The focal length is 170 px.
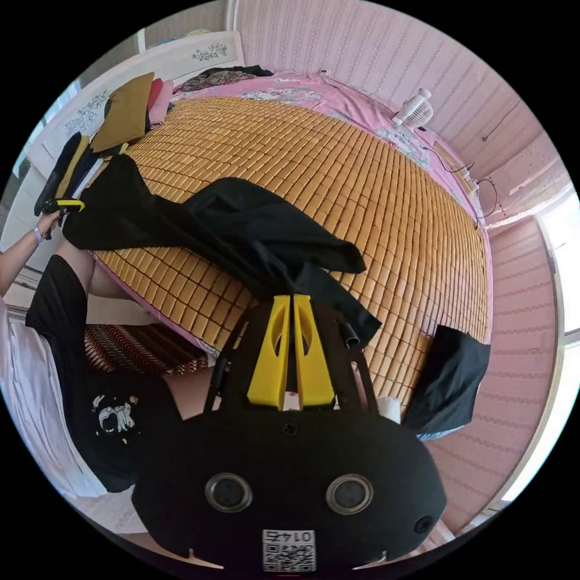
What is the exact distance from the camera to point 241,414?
4.8 centimetres

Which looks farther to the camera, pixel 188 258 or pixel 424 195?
pixel 424 195

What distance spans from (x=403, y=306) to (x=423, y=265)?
135mm

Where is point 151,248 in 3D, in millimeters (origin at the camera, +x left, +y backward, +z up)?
(281, -276, 96)

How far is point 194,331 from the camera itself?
26.5 cm

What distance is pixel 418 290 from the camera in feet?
1.053

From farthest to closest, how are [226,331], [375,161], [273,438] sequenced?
[375,161] → [226,331] → [273,438]

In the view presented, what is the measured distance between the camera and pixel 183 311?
10.51 inches

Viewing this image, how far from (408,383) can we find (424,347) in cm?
9.0

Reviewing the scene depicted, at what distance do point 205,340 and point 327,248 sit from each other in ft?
0.878

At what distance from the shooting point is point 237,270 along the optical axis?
0.904ft

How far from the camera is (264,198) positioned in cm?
29.7

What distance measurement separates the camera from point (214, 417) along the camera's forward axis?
4.6 centimetres

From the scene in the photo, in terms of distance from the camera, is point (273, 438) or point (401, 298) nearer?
point (273, 438)

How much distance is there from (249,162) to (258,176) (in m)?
0.062

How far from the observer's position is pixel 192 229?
27.3 centimetres

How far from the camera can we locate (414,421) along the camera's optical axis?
9.82 inches

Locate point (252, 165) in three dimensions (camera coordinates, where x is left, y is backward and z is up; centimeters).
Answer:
(8.6, -33.6, 31.3)

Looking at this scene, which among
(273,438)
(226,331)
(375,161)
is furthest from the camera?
(375,161)

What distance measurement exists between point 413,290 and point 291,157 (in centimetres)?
43.4

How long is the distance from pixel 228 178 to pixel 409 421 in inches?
25.78

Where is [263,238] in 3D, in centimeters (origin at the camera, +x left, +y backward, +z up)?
(4.2, -28.0, 9.7)
